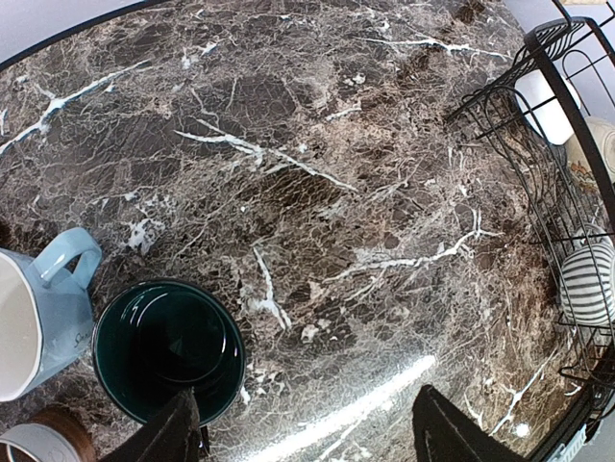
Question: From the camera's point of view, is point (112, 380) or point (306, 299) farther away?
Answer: Point (306, 299), it's more distant.

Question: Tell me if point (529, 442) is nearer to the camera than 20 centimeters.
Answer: nope

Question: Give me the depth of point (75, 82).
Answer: I'd say 25 centimeters.

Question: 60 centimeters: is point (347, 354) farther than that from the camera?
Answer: nope

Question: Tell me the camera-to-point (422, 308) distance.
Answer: Maybe 29 centimeters.

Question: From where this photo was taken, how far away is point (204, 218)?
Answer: Somewhere near 26 centimeters.

